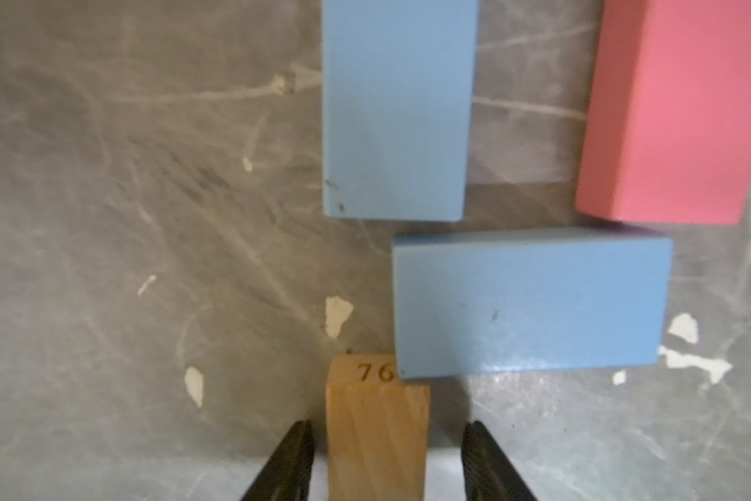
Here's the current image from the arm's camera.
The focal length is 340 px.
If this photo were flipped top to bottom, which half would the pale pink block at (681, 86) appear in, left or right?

right

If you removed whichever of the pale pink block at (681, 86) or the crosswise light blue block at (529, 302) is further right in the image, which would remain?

the crosswise light blue block

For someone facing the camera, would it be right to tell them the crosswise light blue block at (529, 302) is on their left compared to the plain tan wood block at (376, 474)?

yes

